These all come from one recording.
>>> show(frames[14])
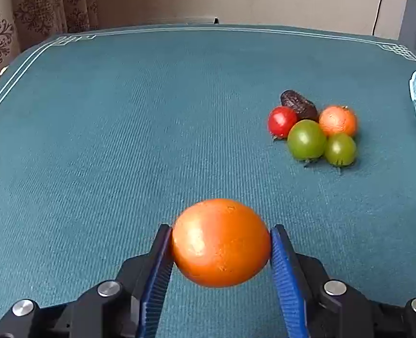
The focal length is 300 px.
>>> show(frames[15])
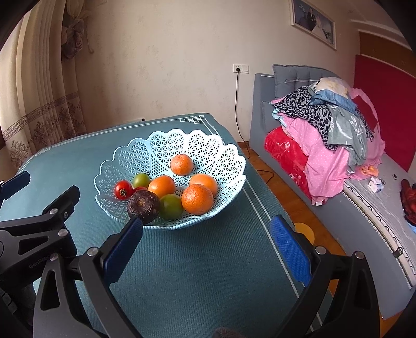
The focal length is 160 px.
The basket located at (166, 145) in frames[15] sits 30.3 cm from the camera.
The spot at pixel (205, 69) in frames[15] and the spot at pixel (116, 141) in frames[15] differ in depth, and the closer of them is the spot at pixel (116, 141) in frames[15].
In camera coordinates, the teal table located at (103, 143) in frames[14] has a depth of 26.1 cm.
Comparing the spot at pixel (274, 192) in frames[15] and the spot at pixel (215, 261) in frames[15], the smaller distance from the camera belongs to the spot at pixel (215, 261) in frames[15].
